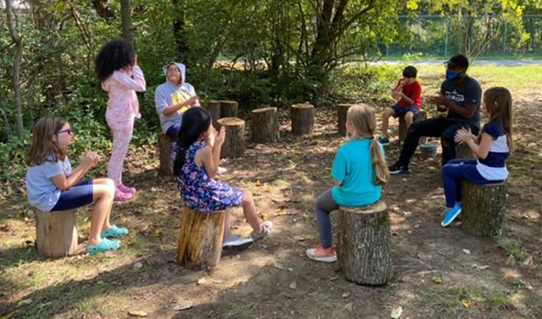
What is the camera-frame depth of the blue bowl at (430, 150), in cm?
707.4
